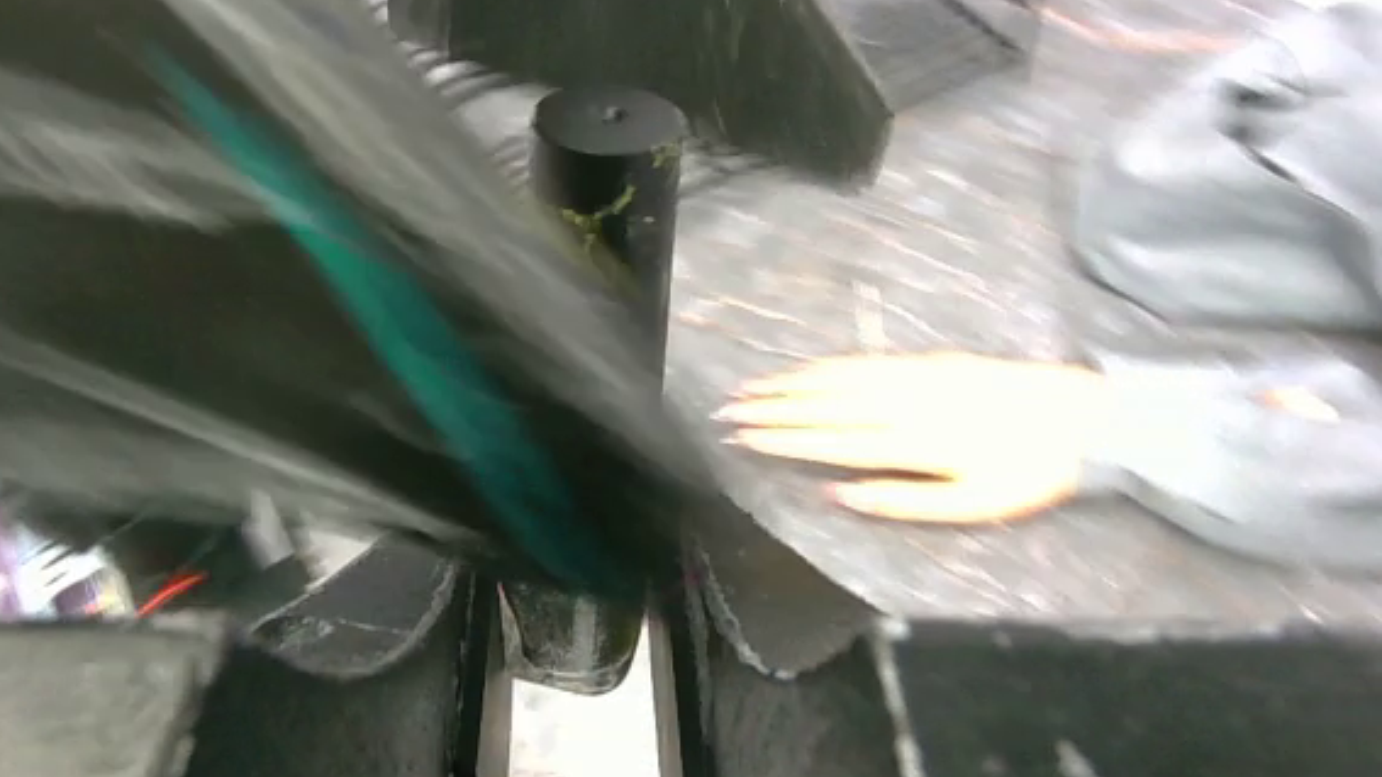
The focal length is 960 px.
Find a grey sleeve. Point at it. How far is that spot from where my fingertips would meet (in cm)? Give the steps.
Where the fingertips would meet: pixel (585, 447), depth ≈ 14.9 cm
Grey sleeve: pixel (1275, 483), depth ≈ 39.3 cm
Ahead = object depth - fingertip depth = 39.3 - 14.9 = 24.4 cm
Right of the fingertips ≈ 28.5 cm
Down from the fingertips ≈ 5.0 cm
Distance = √(ahead² + right² + down²) = √(24.4² + 28.5² + 5.0²) = 37.8 cm
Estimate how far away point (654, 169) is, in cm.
8.7
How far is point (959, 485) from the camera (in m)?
0.435
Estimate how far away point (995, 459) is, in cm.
43.1
